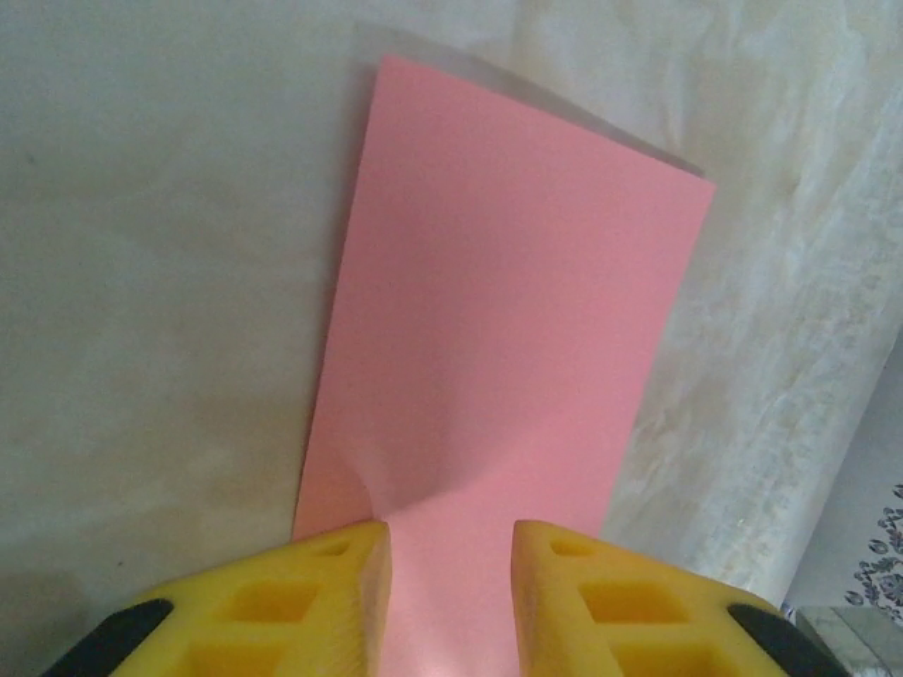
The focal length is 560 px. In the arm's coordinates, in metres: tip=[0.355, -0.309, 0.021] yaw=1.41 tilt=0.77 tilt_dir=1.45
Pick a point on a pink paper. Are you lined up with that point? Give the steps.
Pink paper: pixel (518, 246)
Going straight down, the gripper lands at: (417, 522)
Error right in the image ≈ 0.022 m
Error up in the image ≈ 0.046 m
Image right, in the arm's axes = (cos(yaw), sin(yaw)) = (cos(1.41), sin(1.41)) = (0.160, 0.987)
Image up, in the arm's axes = (-sin(yaw), cos(yaw)) = (-0.987, 0.160)
Move = error right × image right + error up × image up = 0.022 × (0.160, 0.987) + 0.046 × (-0.987, 0.160) = (-0.042, 0.029) m
New position = tip + move = (0.355, -0.309) + (-0.042, 0.029) = (0.313, -0.280) m
Distance to move = √((-0.042)² + 0.029²) = 0.051 m
Lined up (within 0.02 m)? 0.051 ≥ 0.02, so no
